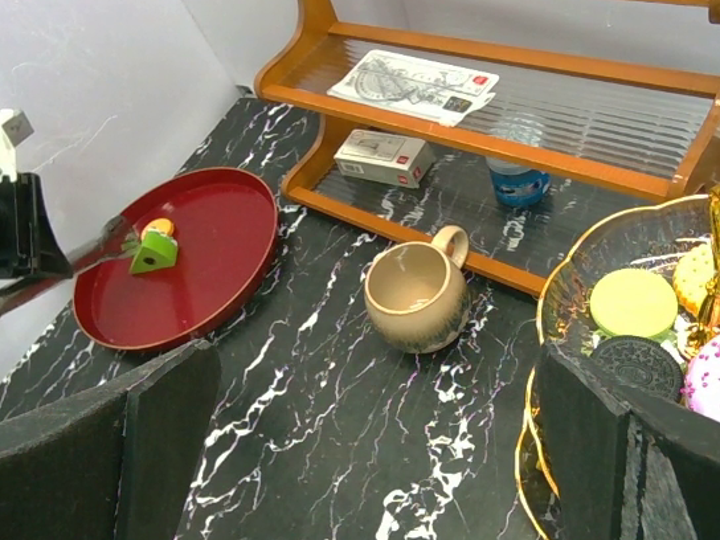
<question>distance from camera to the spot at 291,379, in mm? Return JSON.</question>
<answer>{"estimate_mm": 625}</answer>
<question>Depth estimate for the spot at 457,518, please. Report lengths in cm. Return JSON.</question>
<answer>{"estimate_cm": 48.0}</answer>
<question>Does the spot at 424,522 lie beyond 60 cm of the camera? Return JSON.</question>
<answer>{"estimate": false}</answer>
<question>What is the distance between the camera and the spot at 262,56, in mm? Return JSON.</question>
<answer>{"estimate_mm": 954}</answer>
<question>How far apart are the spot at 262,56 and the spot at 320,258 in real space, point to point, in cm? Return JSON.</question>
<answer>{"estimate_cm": 42.1}</answer>
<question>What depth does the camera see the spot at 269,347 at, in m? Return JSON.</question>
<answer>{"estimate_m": 0.663}</answer>
